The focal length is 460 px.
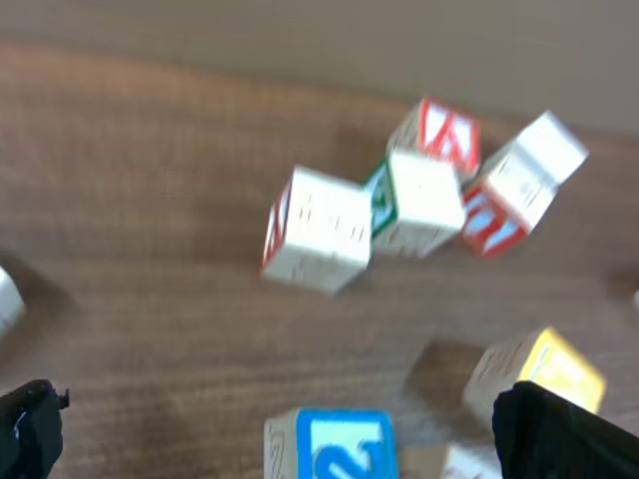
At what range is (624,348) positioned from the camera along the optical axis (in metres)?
0.234

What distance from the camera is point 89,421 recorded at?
131 millimetres

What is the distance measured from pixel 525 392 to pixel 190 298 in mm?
109

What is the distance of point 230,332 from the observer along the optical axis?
0.159m

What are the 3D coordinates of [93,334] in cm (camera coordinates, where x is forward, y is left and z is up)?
(14.1, 7.2, -3.0)

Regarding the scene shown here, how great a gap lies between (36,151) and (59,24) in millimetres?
59

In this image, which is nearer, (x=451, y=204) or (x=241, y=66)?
(x=451, y=204)

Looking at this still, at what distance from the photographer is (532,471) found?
0.292 ft

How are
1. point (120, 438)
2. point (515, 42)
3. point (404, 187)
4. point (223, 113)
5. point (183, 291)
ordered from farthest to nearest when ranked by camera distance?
point (515, 42) → point (223, 113) → point (404, 187) → point (183, 291) → point (120, 438)

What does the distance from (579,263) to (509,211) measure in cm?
7.8

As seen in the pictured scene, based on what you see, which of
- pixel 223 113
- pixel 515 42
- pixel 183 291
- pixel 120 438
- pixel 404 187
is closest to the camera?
pixel 120 438

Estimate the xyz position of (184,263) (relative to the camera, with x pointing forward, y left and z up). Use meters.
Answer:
(0.164, 0.049, -0.009)

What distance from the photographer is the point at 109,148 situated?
0.566 feet

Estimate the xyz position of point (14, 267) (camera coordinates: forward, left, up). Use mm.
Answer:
(141, 98, -9)

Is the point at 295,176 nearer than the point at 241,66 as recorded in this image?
Yes

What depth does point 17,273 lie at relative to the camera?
0.460 feet

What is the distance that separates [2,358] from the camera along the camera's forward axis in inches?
5.06

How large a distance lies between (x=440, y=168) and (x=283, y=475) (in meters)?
0.128

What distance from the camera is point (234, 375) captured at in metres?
0.154

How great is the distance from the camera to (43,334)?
13.6 cm

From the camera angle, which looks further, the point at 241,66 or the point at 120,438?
the point at 241,66

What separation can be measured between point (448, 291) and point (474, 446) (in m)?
0.062

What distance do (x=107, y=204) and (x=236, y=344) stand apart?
0.225 ft
